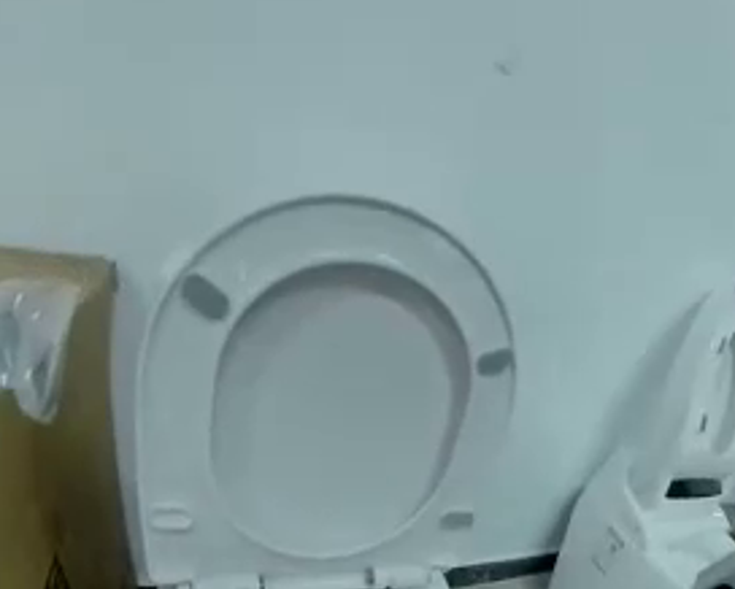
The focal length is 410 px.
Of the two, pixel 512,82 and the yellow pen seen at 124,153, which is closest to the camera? I can't tell, because I don't see any yellow pen.
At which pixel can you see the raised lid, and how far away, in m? 322,376, 0.394 meters
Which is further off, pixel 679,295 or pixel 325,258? Pixel 679,295
